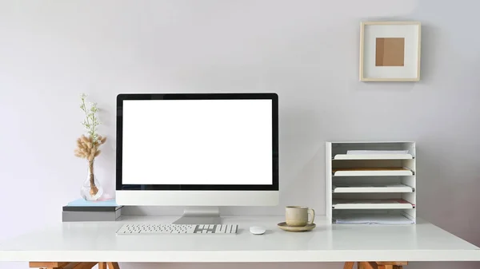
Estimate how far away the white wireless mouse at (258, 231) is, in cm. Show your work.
Edge pixels: (249, 229), (266, 231)
True size ≈ 6.2 cm
Size in pixels = √((266 − 249)² + (231 − 229)²) = 17 px
Focal length ≈ 490 px
Depth = focal length × true size ÷ size in pixels = 490 × 6.2 ÷ 17 = 178.7 cm
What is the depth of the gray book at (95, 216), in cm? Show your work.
Edge pixels: (61, 217), (120, 215)
True size ≈ 25.3 cm
Size in pixels = √((120 − 61)² + (217 − 215)²) = 59 px
Depth = focal length × true size ÷ size in pixels = 490 × 25.3 ÷ 59 = 210.1 cm
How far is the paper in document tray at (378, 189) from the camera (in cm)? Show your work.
Edge pixels: (333, 188), (414, 188)
True size ≈ 33.8 cm
Size in pixels = 414 − 333 = 81 px
Depth = focal length × true size ÷ size in pixels = 490 × 33.8 ÷ 81 = 204.5 cm
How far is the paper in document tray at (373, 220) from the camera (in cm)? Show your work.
Edge pixels: (332, 219), (413, 220)
True size ≈ 34.3 cm
Size in pixels = √((413 − 332)² + (220 − 219)²) = 81 px
Depth = focal length × true size ÷ size in pixels = 490 × 34.3 ÷ 81 = 207.5 cm
